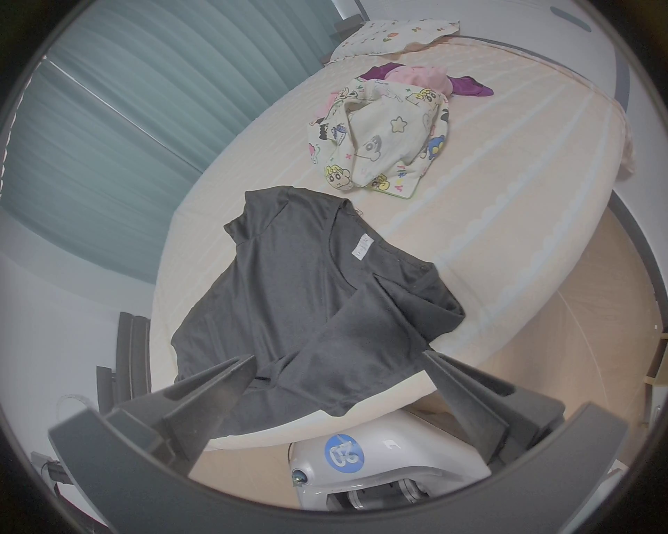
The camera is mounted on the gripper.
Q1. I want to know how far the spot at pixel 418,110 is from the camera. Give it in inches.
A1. 7.0 inches

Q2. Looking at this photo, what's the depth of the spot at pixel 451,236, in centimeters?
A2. 18.4 centimeters

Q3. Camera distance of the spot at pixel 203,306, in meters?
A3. 0.362 meters

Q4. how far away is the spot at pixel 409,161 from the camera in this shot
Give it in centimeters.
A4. 21.5 centimeters

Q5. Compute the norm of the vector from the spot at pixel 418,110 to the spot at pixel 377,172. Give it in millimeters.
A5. 106 millimeters

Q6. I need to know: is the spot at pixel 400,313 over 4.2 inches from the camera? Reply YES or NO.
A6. YES

